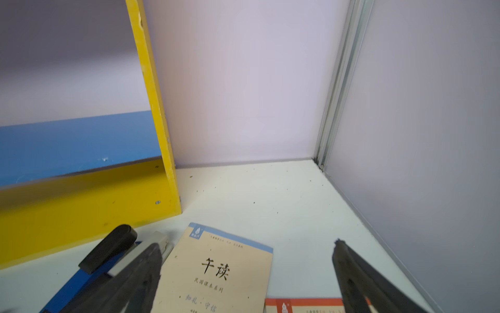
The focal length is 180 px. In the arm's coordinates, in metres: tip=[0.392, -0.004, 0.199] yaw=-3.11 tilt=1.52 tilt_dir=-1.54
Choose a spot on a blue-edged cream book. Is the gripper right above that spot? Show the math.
Blue-edged cream book: at (216, 273)
Where the gripper would land: below the image
Error right in the image ≈ -0.048 m
Error up in the image ≈ 0.084 m
Image right, in the arm's axes = (cos(yaw), sin(yaw)) = (cos(-3.11), sin(-3.11)) = (-1.000, -0.032)
Image up, in the arm's axes = (-sin(yaw), cos(yaw)) = (0.032, -1.000)
Move = error right · image right + error up · image up = -0.048 · (-1.000, -0.032) + 0.084 · (0.032, -1.000) = (0.051, -0.082) m
Target = tip + move = (0.392, -0.004) + (0.051, -0.082) = (0.443, -0.086) m
Distance to move = √(0.051² + (-0.082)²) = 0.097 m
Lined up (within 0.02 m)? 0.097 ≥ 0.02, so no
